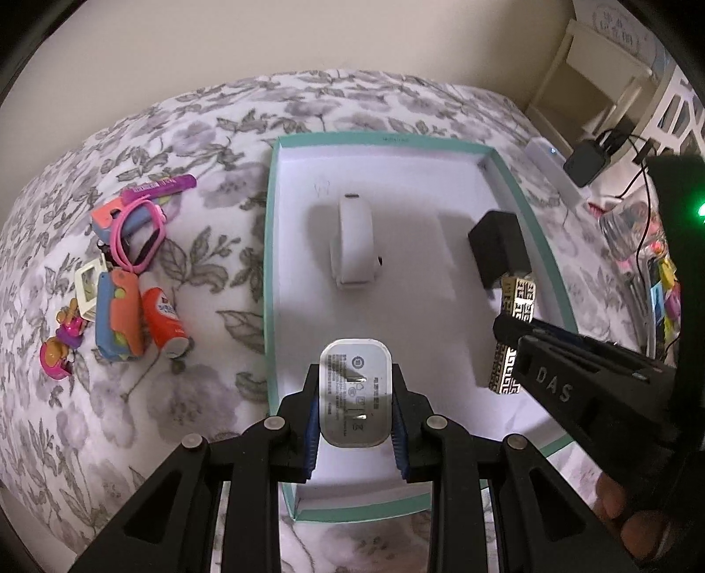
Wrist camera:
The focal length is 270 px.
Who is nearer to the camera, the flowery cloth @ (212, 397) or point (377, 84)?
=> That's the flowery cloth @ (212, 397).
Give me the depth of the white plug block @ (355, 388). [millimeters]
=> The camera is 97 millimeters from the white plug block @ (355, 388).
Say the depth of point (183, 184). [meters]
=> 0.210 meters or so.
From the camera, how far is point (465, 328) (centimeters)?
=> Around 18.8 centimeters.
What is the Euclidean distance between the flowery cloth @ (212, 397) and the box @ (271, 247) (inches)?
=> Just about 4.3 inches.
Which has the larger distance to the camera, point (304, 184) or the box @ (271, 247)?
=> Point (304, 184) is farther.
